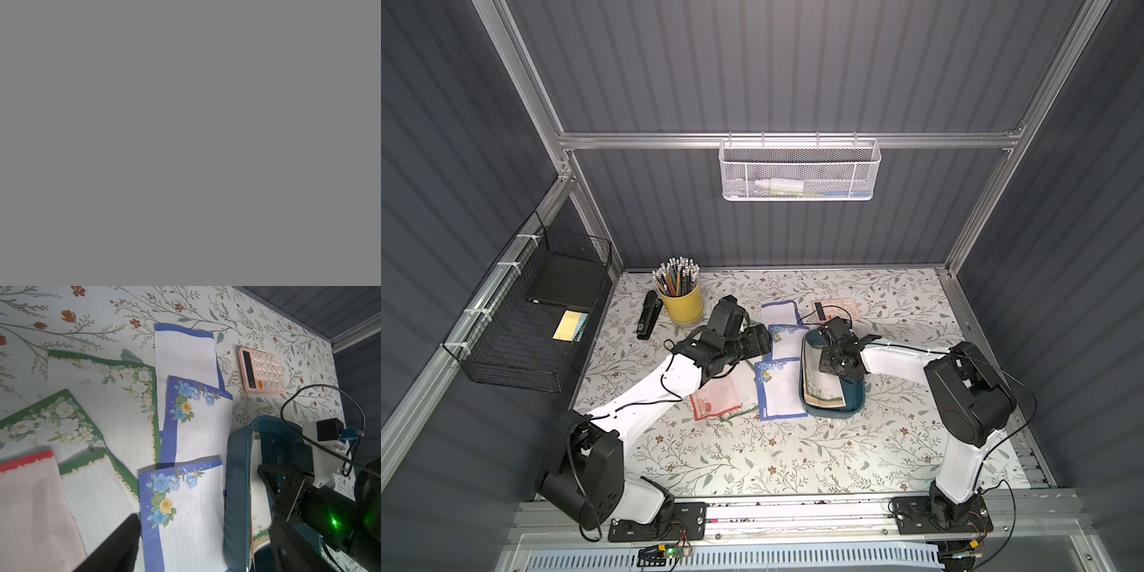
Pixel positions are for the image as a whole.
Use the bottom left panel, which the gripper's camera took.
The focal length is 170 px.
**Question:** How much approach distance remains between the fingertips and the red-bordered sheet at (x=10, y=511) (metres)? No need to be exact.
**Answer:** The red-bordered sheet at (x=10, y=511): 0.05 m.

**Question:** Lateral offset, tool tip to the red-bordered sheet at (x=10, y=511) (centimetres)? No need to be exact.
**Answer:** 18 cm to the left to line up with the red-bordered sheet at (x=10, y=511).

